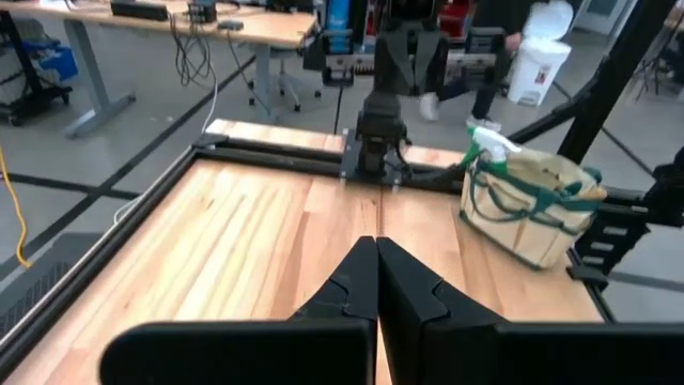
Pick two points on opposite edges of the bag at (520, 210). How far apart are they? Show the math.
Real size: about 18.3 cm
Edges: (502, 246), (551, 154)
Size in pixels = sqrt((551 - 502)^2 + (246 - 154)^2) = 104 px
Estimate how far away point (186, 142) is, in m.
2.336
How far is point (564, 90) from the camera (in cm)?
365.2
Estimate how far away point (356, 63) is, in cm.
35.7
